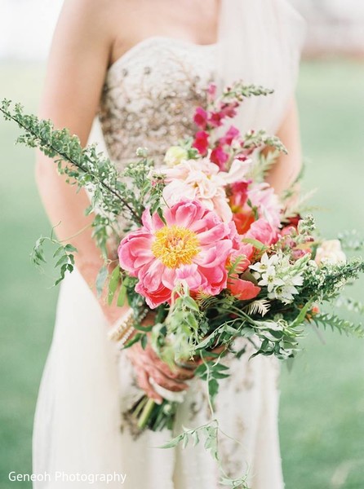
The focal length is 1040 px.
Is it the case that the gold bangle bracelet near <122, 327> lies farther from the camera than the pink peony near <179, 252>? Reply YES or NO. YES
For this image, determine the depth of pixel <144, 174>. In m, please. 1.34 m
How much greater is the camera distance to pixel <109, 17> than to pixel <215, 285>, in m? 0.31 m
Work out how far the gold bangle bracelet near <122, 327> is from the pink peony near <179, 252>. In m, please. 0.29 m
Quick check: how far is pixel <215, 285> from pixel <109, 17>, in m? 0.53 m
How far does the camera sit from pixel <229, 19>, in m? 1.78 m
